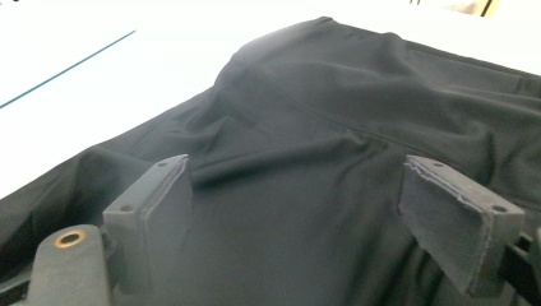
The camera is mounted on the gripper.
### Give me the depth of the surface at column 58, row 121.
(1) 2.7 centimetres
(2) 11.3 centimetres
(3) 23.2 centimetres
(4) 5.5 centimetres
(3) 23.2 centimetres

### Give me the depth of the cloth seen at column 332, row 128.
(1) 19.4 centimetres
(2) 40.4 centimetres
(1) 19.4 centimetres

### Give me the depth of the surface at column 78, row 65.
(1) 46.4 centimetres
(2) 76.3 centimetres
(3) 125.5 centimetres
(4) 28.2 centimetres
(4) 28.2 centimetres

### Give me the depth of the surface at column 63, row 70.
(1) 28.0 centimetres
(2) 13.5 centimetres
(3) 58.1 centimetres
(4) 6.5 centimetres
(1) 28.0 centimetres

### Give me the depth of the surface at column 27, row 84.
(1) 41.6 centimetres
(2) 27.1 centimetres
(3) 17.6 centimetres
(2) 27.1 centimetres

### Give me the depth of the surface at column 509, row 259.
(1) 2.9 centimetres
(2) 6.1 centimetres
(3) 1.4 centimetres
(2) 6.1 centimetres

